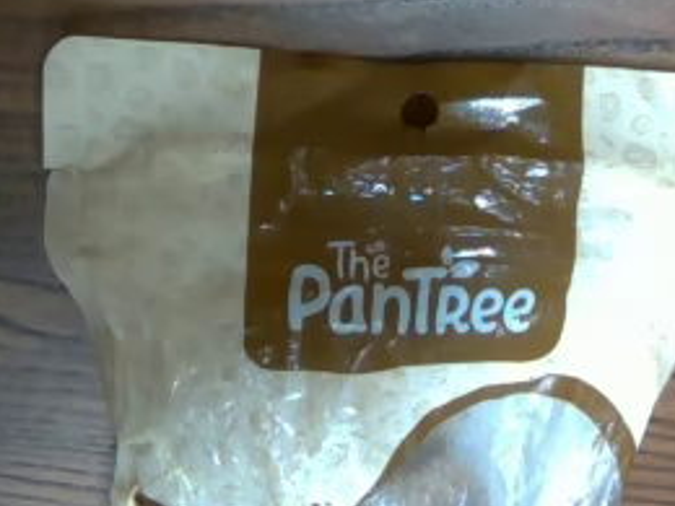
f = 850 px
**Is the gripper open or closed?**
The gripper is not visible.

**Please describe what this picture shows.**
A crinkled cream and brown plastic packet branded "The PanTree" lies on a wooden surface.

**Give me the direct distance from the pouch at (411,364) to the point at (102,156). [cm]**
The segment joining the pouch at (411,364) and the point at (102,156) has a length of 7.7 cm.

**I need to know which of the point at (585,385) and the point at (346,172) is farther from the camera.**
Of the point at (585,385) and the point at (346,172), the one farther from the camera is the point at (585,385).

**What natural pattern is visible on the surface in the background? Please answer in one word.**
Woodgrain

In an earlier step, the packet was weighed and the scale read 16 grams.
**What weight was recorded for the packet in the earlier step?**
The recorded weight was 16 grams.

